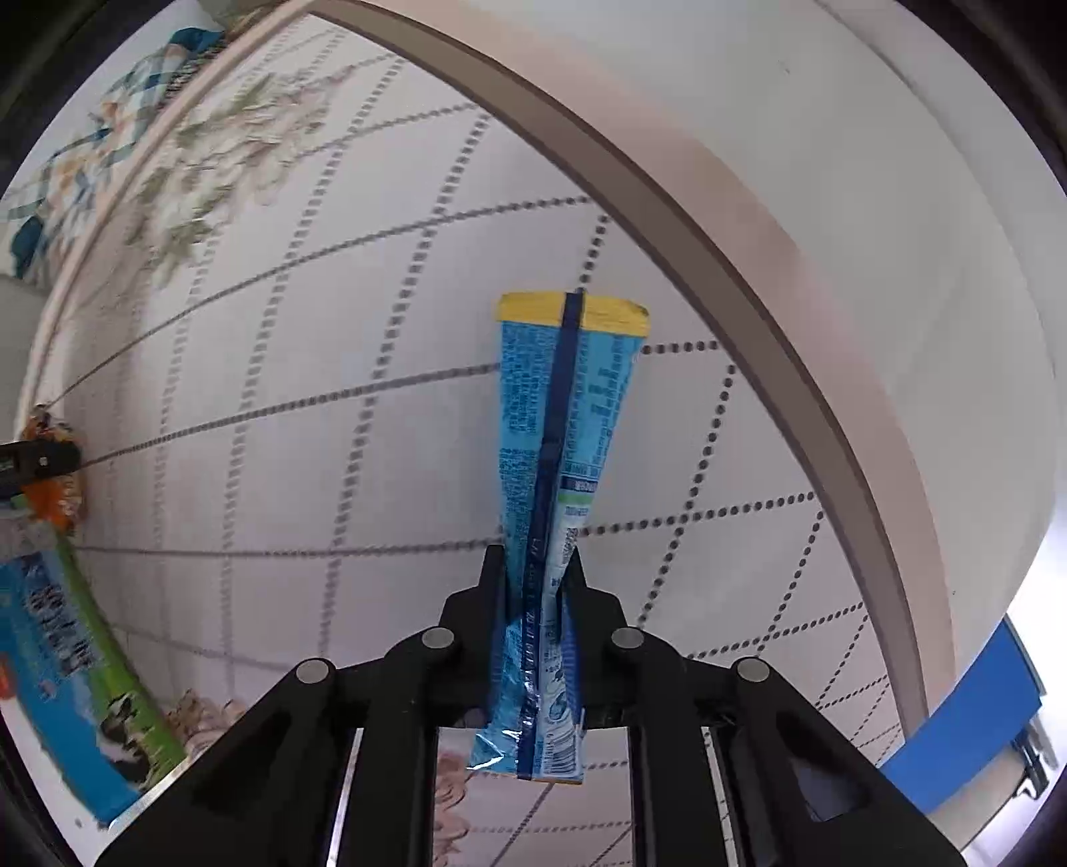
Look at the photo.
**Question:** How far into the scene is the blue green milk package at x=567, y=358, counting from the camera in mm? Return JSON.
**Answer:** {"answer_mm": 94}

